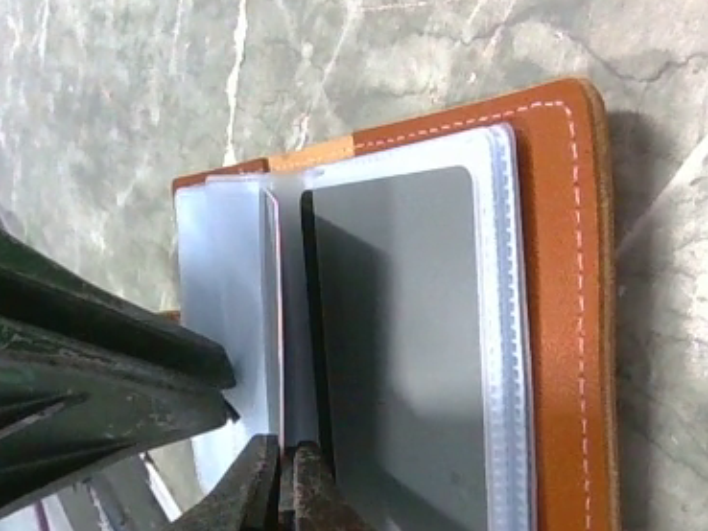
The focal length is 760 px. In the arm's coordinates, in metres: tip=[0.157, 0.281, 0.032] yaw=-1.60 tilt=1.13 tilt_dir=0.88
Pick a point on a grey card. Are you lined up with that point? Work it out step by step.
Grey card: pixel (409, 336)
Going straight down, the gripper lands at: (355, 433)
Offset right in the picture ~ 0.017 m
Offset up in the picture ~ 0.026 m
Picture right, in the arm's axes = (cos(yaw), sin(yaw)) = (cos(-1.60), sin(-1.60)) = (-0.029, -1.000)
Picture up, in the arm's axes = (-sin(yaw), cos(yaw)) = (1.000, -0.029)
Move = offset right * picture right + offset up * picture up = 0.017 * (-0.029, -1.000) + 0.026 * (1.000, -0.029) = (0.026, -0.018) m
Target = tip + move = (0.157, 0.281) + (0.026, -0.018) = (0.183, 0.263) m
Length of the move = sqrt(0.026**2 + (-0.018)**2) = 0.032 m
Lined up (within 0.02 m)? 0.032 >= 0.02, so no
